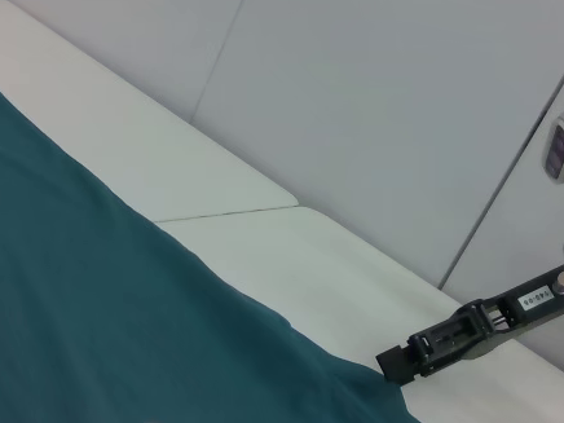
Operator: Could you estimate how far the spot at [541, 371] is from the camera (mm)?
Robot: 782 mm
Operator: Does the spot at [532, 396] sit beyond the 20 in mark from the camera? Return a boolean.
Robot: true
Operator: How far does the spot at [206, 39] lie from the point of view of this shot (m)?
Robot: 0.999 m
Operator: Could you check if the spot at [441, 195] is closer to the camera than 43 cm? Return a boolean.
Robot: false
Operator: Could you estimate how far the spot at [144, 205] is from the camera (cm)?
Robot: 69.6 cm
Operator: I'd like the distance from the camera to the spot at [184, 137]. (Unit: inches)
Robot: 37.1 in
